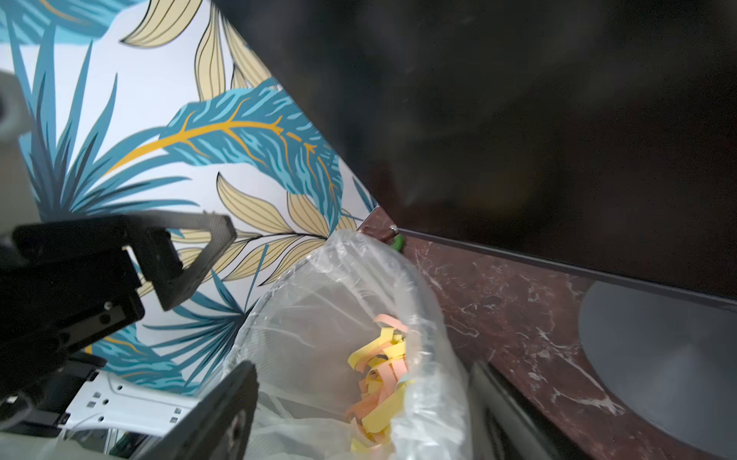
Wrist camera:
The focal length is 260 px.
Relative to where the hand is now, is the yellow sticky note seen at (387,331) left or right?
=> right
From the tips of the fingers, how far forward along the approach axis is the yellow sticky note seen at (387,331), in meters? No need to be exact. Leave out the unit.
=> 0.23
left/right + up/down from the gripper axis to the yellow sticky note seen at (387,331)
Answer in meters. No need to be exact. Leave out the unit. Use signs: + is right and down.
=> 0.04, 0.23
